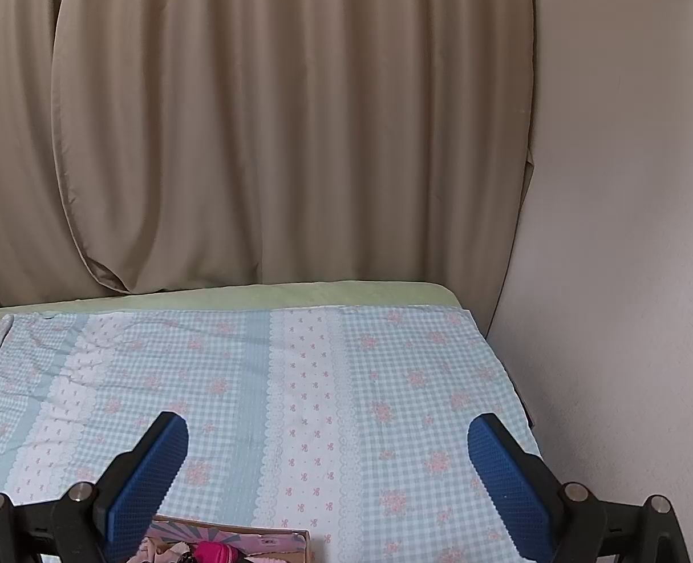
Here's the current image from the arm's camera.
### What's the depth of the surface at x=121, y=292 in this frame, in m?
0.919 meters.

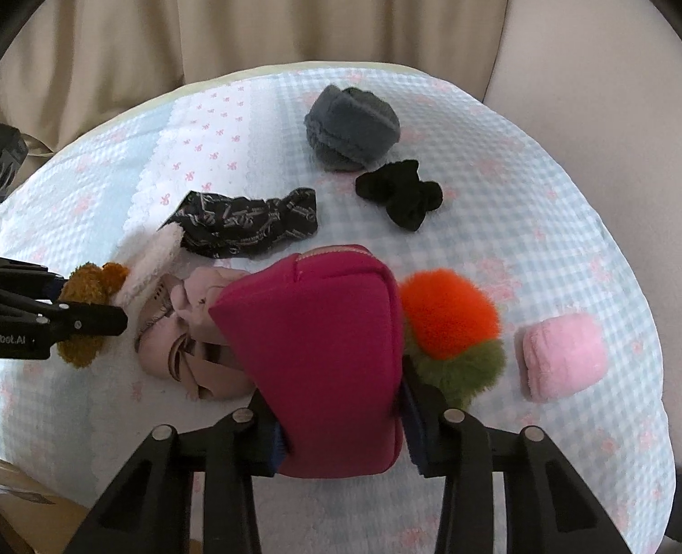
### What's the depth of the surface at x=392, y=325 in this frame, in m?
0.078 meters.

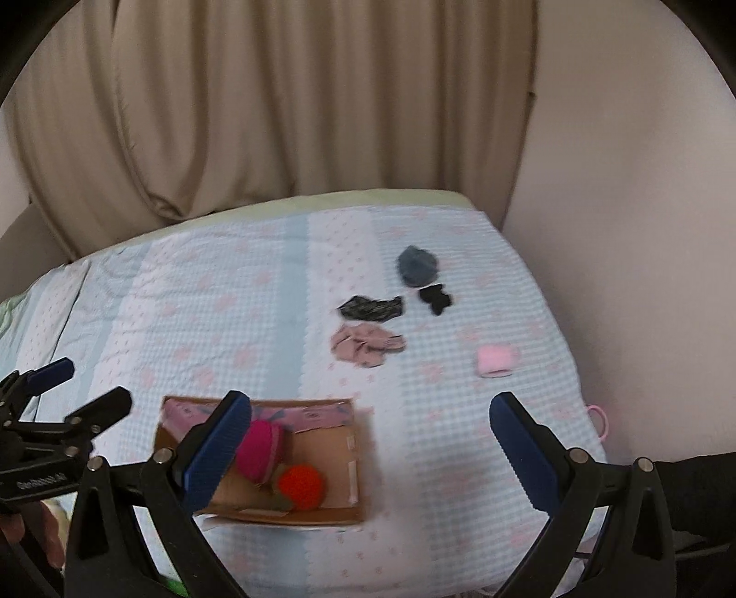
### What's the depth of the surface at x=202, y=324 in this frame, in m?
0.511 meters.

